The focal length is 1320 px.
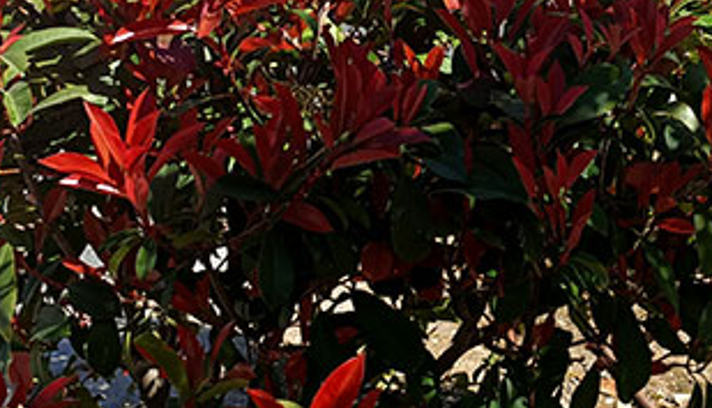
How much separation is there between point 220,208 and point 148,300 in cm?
30

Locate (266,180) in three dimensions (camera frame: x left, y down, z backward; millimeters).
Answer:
(129, -35, -1960)

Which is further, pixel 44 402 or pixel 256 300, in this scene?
pixel 256 300

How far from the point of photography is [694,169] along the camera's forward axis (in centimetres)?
213

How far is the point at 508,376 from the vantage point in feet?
7.83

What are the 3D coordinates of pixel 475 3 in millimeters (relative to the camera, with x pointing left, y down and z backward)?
(-196, -330, -2154)

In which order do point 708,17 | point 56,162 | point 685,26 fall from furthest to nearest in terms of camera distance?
point 708,17 > point 685,26 > point 56,162

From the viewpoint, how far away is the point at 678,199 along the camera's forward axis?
7.20ft

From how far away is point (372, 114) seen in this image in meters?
1.94

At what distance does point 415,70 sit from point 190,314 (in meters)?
0.56

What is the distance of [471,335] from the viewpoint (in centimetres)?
250

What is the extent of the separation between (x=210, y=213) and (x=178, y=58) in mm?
269

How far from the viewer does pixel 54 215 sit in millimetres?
2078

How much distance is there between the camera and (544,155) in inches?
82.6

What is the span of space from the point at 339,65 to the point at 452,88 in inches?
11.3

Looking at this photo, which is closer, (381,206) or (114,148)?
(114,148)

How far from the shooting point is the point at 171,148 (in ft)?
6.08

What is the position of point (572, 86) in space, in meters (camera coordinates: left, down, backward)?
(-0.35, -0.19, -2.08)

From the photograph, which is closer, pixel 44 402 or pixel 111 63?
pixel 44 402

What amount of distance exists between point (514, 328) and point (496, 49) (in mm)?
602

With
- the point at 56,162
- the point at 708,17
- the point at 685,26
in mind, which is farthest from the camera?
the point at 708,17

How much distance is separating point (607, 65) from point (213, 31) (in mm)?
640

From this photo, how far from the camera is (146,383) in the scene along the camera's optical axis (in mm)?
2581
